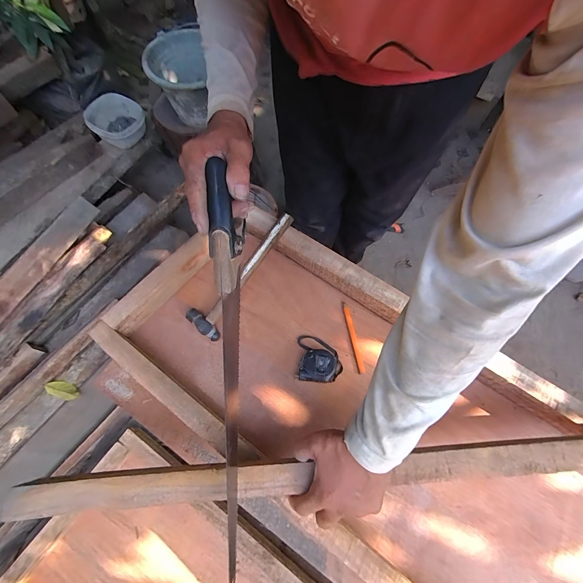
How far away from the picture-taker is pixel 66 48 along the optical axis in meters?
1.10

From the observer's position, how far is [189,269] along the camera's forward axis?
57.6 centimetres

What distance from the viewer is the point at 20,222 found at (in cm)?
85.2

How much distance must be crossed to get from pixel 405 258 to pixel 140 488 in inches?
42.40

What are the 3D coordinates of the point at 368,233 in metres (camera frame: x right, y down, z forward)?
(0.217, -0.163, 0.793)

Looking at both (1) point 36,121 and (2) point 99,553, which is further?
(1) point 36,121

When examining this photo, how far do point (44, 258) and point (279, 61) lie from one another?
0.77 m

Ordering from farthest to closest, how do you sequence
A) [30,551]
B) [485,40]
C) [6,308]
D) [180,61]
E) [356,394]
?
1. [180,61]
2. [6,308]
3. [30,551]
4. [356,394]
5. [485,40]

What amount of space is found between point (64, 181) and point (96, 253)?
1.004ft

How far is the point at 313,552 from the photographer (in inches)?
17.53

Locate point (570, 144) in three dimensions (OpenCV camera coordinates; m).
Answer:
(0.166, -0.087, 0.167)

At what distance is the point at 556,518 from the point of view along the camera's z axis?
1.507ft

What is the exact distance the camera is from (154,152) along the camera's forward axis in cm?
125.8

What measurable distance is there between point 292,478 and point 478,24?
0.47 meters

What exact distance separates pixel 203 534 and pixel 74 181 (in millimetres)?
1118

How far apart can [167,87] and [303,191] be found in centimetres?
48.1

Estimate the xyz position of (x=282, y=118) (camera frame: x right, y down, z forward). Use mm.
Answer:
(-19, -361, 590)

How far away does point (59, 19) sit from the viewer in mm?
966

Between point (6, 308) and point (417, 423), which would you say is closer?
point (417, 423)

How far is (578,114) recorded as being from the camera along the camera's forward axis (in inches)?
6.34

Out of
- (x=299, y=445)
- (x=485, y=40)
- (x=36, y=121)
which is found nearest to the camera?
(x=485, y=40)

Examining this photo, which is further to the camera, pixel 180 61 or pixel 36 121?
pixel 36 121

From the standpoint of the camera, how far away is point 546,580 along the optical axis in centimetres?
42.7
